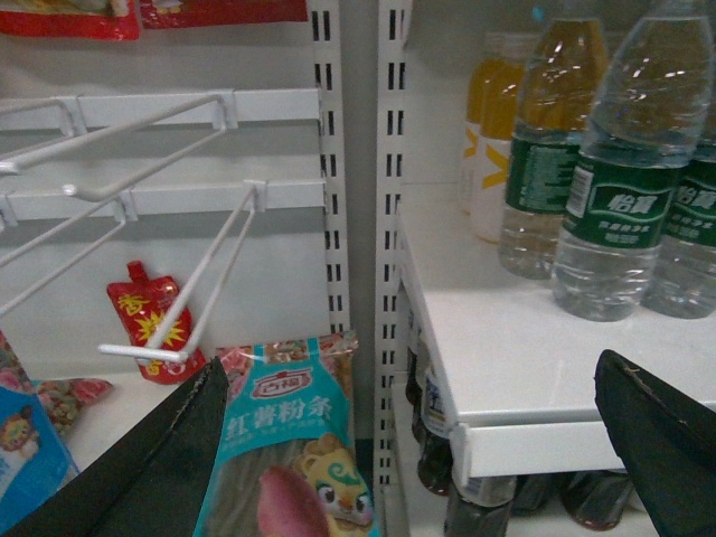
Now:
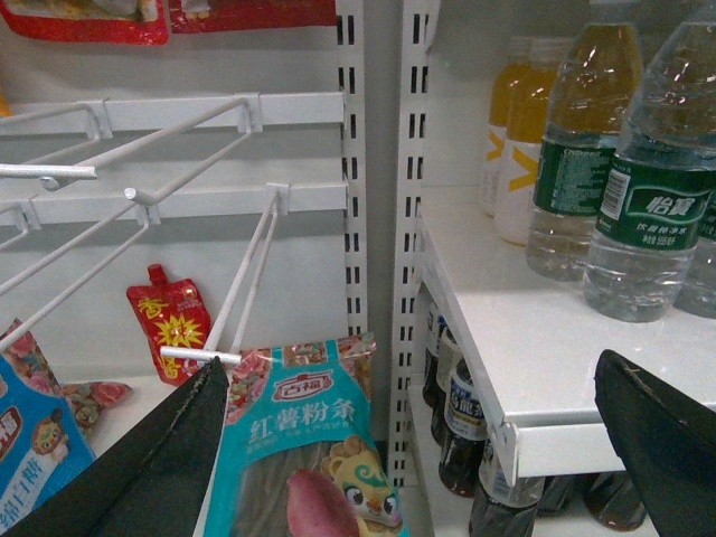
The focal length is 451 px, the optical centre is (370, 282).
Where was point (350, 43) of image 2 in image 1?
[326, 39]
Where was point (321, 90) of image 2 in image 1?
[297, 86]
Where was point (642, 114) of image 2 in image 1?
[604, 111]
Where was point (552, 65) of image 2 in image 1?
[522, 61]
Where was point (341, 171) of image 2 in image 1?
[320, 168]
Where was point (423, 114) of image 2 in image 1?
[401, 111]
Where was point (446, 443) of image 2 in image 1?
[424, 441]
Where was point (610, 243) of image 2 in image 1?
[575, 241]
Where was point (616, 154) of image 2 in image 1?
[581, 152]
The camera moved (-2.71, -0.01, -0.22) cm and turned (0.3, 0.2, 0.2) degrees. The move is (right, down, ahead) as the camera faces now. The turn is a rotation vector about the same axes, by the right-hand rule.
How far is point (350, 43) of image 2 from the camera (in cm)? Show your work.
Match in image 1: (326, 39)
Lens distortion: small
With the camera's turn undone = (326, 39) rotated by (-0.3, -0.2, -0.2) degrees = (324, 42)
Parallax in x = 324 − 350 = -26 px
Pixels from centre = 324 − 370 = -46 px
Depth = (focal length × move right − pixels from centre × move ahead) ÷ parallax = (451 × (-2.71) − (-46) × (-0.22)) ÷ (-26) = (-1222.21 − 10.12) ÷ (-26) = -1232.33 ÷ (-26) = 47.4 cm
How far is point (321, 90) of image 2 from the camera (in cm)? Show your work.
Match in image 1: (297, 86)
Lens distortion: small
With the camera's turn undone = (297, 86) rotated by (-0.3, -0.2, -0.2) degrees = (295, 89)
Parallax in x = 295 − 321 = -26 px
Pixels from centre = 295 − 370 = -75 px
Depth = (focal length × move right − pixels from centre × move ahead) ÷ parallax = (451 × (-2.71) − (-75) × (-0.22)) ÷ (-26) = (-1222.21 − 16.5) ÷ (-26) = -1238.71 ÷ (-26) = 47.6 cm
